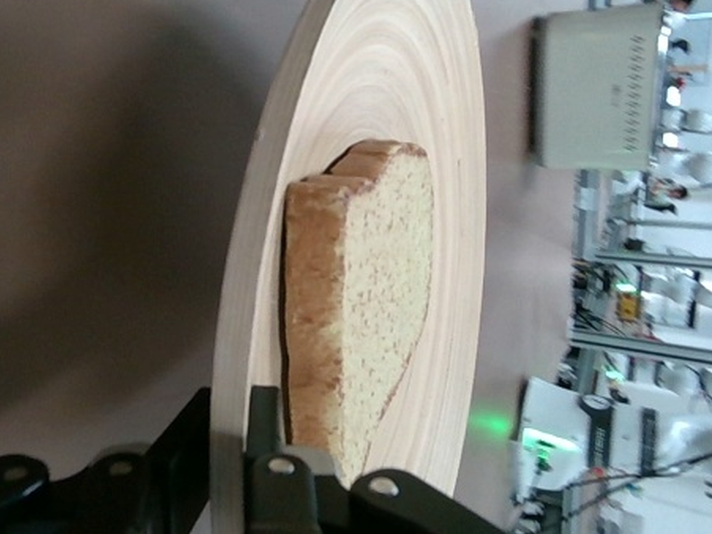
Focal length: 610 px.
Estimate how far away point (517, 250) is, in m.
0.963
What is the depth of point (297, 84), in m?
0.154
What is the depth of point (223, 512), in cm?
13.0
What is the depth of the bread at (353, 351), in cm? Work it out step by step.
True size ≈ 11.3 cm
Endpoints: (350, 478), (359, 143)
Apparent size = √((359 − 350)² + (478 − 143)²) = 335 px
Depth = focal length × true size ÷ apparent size = 610 × 11.3 ÷ 335 = 20.6 cm
